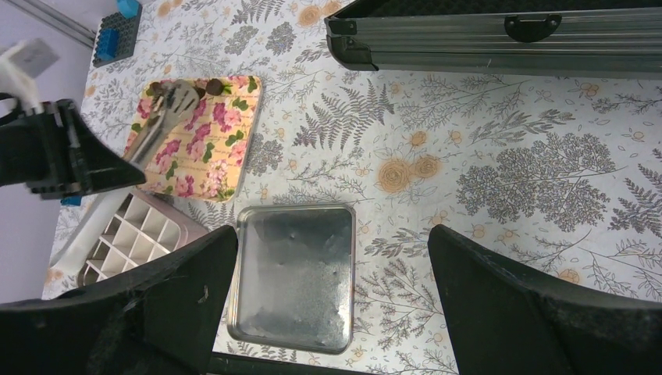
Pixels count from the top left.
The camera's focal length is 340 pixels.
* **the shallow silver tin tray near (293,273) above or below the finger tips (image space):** Below
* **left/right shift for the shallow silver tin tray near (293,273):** Left 6 centimeters
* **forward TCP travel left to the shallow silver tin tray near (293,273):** 13 centimeters
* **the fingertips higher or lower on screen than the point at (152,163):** Lower
